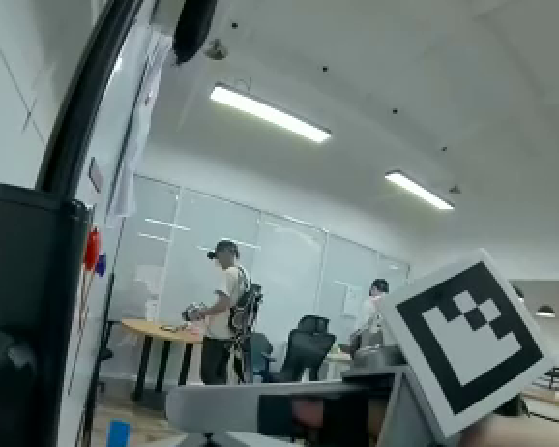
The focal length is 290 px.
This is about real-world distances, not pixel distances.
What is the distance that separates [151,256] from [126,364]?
4.260 feet

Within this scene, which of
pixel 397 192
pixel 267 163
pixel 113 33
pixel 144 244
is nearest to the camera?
pixel 113 33

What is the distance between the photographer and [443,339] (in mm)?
115

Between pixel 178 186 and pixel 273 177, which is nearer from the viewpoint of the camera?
pixel 178 186

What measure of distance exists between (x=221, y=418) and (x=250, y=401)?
0.020 meters

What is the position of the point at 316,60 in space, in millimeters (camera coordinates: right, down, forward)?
(473, -1865, 3371)

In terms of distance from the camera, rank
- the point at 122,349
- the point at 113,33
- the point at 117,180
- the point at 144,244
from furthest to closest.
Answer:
1. the point at 144,244
2. the point at 122,349
3. the point at 117,180
4. the point at 113,33

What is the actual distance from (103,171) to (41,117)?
105.10 inches

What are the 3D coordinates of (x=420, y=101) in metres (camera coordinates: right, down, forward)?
(1.814, -1.573, 3.741)

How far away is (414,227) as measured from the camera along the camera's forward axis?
5.409 m

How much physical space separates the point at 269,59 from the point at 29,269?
3.806 m

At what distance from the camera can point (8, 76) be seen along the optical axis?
127.9 cm

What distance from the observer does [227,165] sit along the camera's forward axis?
3.884 metres

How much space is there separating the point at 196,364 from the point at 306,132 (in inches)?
106.63

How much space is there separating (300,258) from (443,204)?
84.67 inches

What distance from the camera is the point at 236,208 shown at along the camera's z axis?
382.6cm

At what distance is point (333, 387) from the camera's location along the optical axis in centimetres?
12.1

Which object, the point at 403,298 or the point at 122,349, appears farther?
the point at 122,349

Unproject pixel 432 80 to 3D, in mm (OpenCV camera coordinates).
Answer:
(1833, -1717, 3412)

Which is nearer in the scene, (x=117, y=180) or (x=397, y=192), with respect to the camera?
(x=117, y=180)

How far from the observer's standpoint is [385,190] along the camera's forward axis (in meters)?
5.122

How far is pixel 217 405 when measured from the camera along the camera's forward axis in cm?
13.1

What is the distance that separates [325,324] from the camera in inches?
112.84
